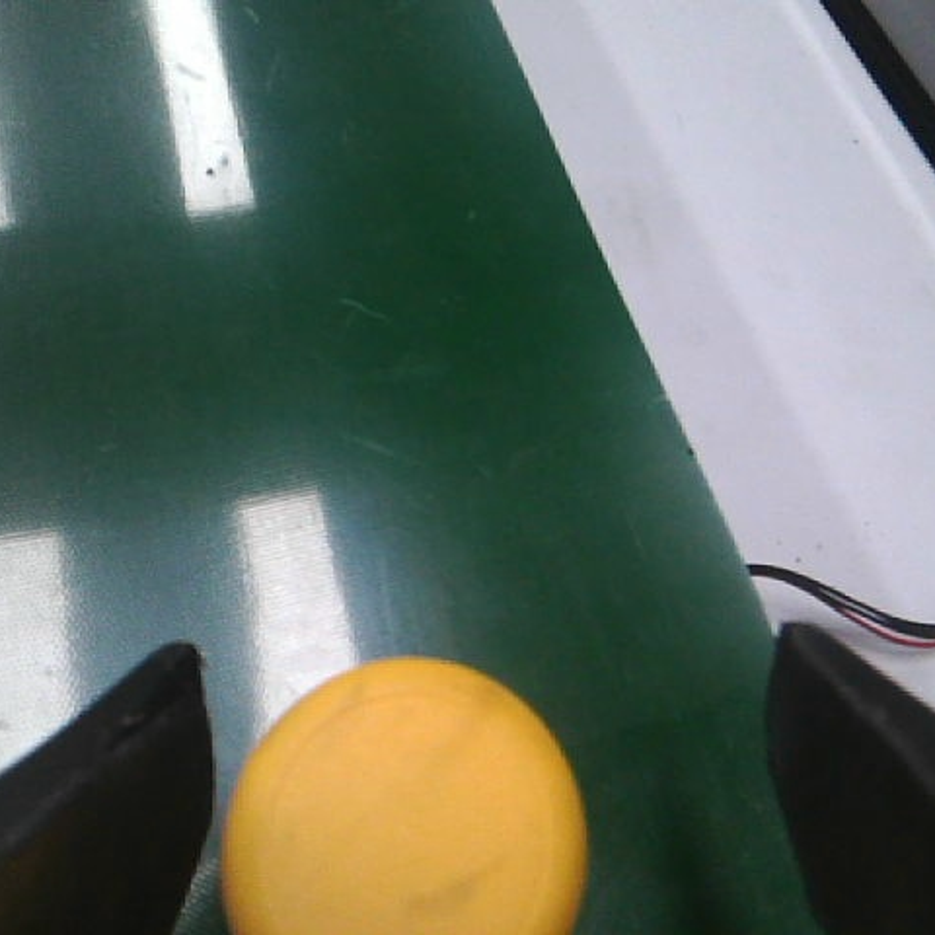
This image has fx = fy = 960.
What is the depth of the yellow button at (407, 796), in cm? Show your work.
Real size ≈ 3.9 cm
Edges: (234, 796), (577, 796)
Size in the image = 577 - 234 = 343 px
Distance = focal length · real size / size in the image = 960 · 3.9 / 343 = 10.9 cm
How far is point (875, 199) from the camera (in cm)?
35.8
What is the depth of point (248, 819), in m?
0.11
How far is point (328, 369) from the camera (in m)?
0.21
